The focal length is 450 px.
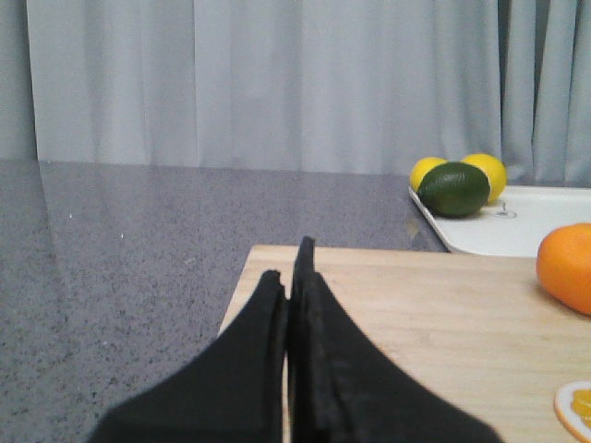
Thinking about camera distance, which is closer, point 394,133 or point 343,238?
point 343,238

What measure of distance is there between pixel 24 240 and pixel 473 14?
2.227 feet

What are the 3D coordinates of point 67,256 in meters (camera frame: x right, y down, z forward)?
(-0.212, 0.051, 0.424)

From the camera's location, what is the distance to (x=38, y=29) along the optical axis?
0.737 metres

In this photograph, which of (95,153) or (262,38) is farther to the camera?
(95,153)

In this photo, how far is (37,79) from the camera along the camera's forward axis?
0.761 m

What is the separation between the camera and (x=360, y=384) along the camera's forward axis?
0.069m

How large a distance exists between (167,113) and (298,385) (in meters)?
0.732

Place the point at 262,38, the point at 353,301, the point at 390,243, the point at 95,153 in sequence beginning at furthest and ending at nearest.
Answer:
the point at 95,153 > the point at 262,38 > the point at 390,243 > the point at 353,301

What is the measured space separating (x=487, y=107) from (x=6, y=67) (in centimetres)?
78.9

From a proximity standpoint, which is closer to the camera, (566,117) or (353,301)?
(353,301)

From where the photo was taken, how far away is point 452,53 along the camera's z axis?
722 millimetres

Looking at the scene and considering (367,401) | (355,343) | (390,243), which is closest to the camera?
(367,401)

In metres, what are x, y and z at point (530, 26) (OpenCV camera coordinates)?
(0.360, -0.269, 0.702)

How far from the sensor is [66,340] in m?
0.297

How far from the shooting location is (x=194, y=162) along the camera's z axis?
31.16 inches

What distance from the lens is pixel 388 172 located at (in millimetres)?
786

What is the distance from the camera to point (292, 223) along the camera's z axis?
0.528 m

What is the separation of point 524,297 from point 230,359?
1.045ft

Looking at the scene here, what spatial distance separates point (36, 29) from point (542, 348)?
81.8cm

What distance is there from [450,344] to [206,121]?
0.593 metres

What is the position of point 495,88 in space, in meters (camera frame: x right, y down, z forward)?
(0.315, -0.179, 0.721)

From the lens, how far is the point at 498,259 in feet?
1.313
